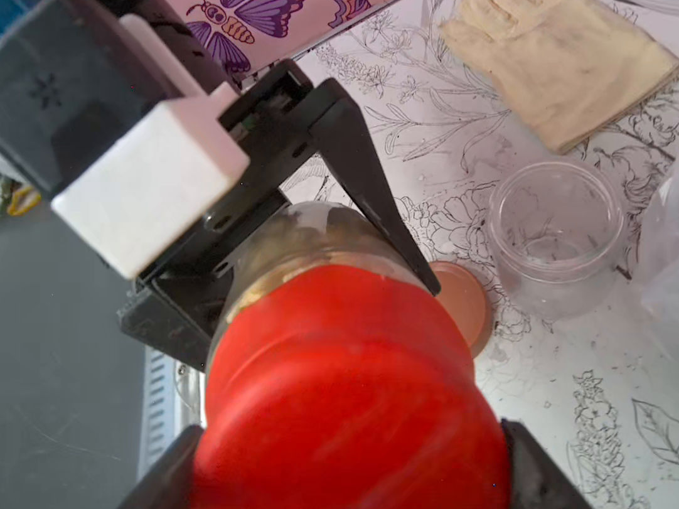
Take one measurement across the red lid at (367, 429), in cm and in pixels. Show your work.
Real span: about 5.5 cm
Edge pixels: (206, 429), (500, 429)
Apparent span = 500 - 206 = 294 px
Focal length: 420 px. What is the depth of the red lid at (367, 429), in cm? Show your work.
Depth = focal length * real span / apparent span = 420 * 5.5 / 294 = 7.9 cm
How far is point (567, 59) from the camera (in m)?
0.428
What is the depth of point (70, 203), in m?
0.091
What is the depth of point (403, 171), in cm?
45.5
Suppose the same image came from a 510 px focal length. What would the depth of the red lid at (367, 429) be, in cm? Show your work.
Depth = focal length * real span / apparent span = 510 * 5.5 / 294 = 9.5 cm
